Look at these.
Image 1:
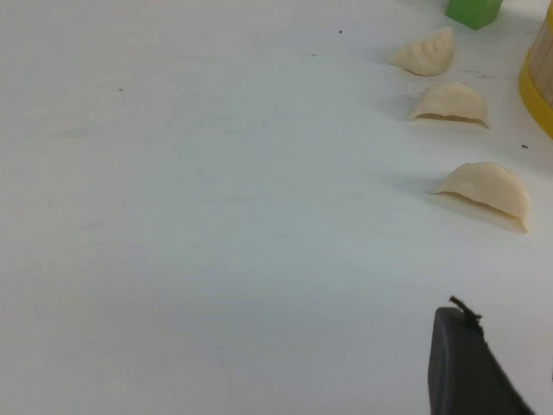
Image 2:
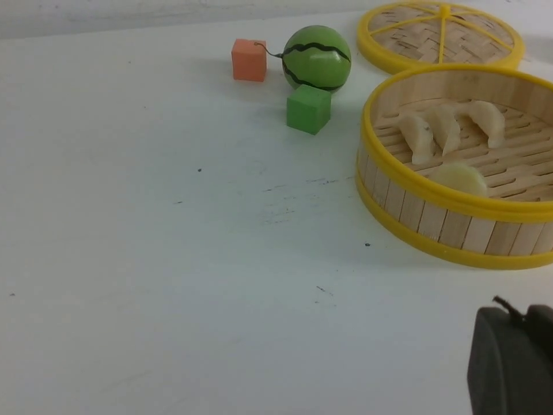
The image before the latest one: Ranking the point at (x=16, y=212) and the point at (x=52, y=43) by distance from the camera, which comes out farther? Looks like the point at (x=52, y=43).
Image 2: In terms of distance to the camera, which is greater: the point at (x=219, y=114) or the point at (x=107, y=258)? I'd go with the point at (x=219, y=114).
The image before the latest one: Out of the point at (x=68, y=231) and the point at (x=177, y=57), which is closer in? The closer one is the point at (x=68, y=231).
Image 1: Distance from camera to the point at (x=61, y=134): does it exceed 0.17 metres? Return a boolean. True
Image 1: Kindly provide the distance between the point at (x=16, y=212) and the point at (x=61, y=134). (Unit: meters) My estimate is 0.064 metres.
